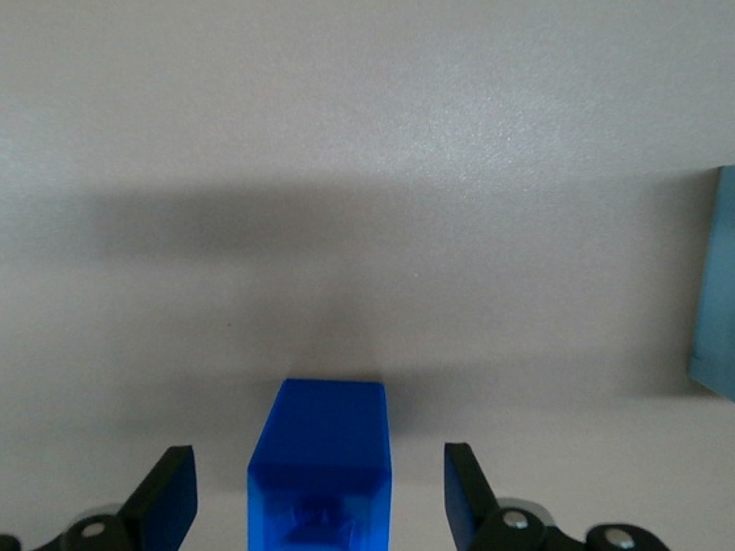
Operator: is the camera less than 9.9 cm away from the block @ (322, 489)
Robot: No
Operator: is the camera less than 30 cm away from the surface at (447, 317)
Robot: Yes
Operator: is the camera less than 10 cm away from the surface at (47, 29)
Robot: No
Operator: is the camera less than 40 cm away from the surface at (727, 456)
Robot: Yes
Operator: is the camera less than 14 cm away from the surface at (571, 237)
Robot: No
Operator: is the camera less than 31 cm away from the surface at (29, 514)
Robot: Yes
